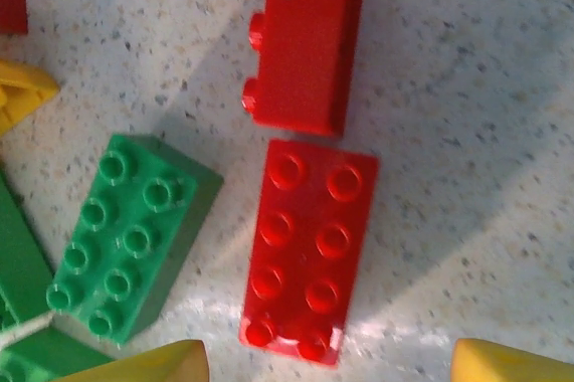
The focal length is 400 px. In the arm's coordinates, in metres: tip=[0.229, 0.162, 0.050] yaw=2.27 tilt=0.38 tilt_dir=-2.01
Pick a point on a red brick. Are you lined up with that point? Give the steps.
Red brick: at (307, 250)
Going straight down, the gripper lands at: (340, 327)
Offset right in the image ≈ -0.008 m
Offset up in the image ≈ 0.023 m
Image right, in the arm's axes = (cos(yaw), sin(yaw)) = (cos(2.27), sin(2.27)) = (-0.644, 0.765)
Image up, in the arm's axes = (-sin(yaw), cos(yaw)) = (-0.765, -0.644)
Move = offset right × image right + offset up × image up = -0.008 × (-0.644, 0.765) + 0.023 × (-0.765, -0.644) = (-0.012, -0.021) m
Target = tip + move = (0.229, 0.162) + (-0.012, -0.021) = (0.217, 0.141) m
Distance to move = √((-0.012)² + (-0.021)²) = 0.024 m
Lined up (within 0.02 m)? 0.024 ≥ 0.02, so no
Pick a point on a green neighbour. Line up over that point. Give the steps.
Green neighbour: at (131, 235)
Going straight down, the gripper lands at: (340, 327)
Offset right in the image ≈ -0.063 m
Offset up in the image ≈ 0.026 m
Image right, in the arm's axes = (cos(yaw), sin(yaw)) = (cos(2.27), sin(2.27)) = (-0.644, 0.765)
Image up, in the arm's axes = (-sin(yaw), cos(yaw)) = (-0.765, -0.644)
Move = offset right × image right + offset up × image up = -0.063 × (-0.644, 0.765) + 0.026 × (-0.765, -0.644) = (0.021, -0.065) m
Target = tip + move = (0.229, 0.162) + (0.021, -0.065) = (0.250, 0.097) m
Distance to move = √(0.021² + (-0.065)²) = 0.068 m
Lined up to begin with (within 0.02 m)? 0.068 ≥ 0.02, so no
